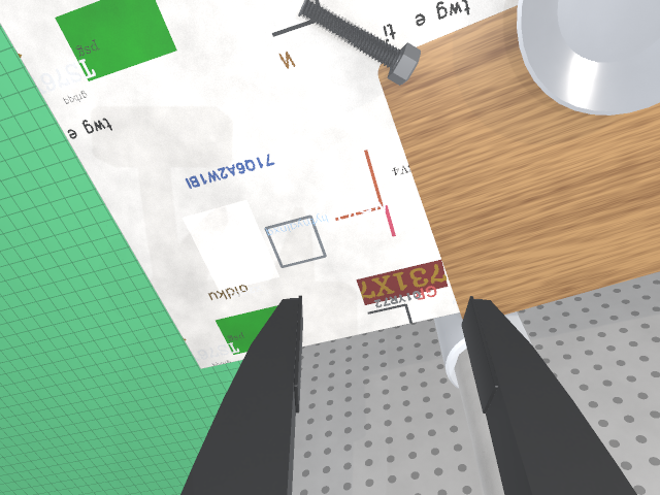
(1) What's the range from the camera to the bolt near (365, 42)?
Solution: 361 millimeters.
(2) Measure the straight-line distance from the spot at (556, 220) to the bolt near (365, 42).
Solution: 230 millimeters.
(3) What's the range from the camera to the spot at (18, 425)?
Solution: 1522 millimeters.
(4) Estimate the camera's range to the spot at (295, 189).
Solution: 439 millimeters.
